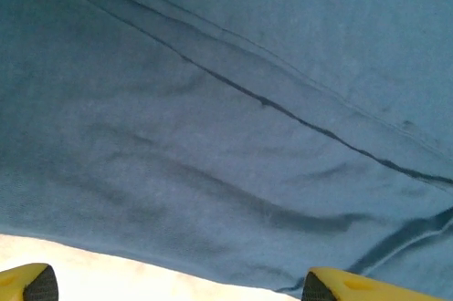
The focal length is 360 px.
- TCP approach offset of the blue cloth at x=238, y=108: 10.6 cm
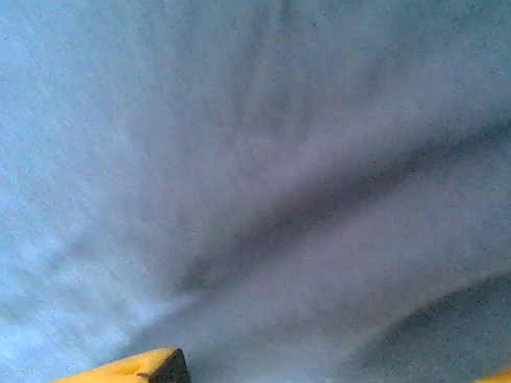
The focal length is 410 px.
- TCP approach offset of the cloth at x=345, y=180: 1.9 cm
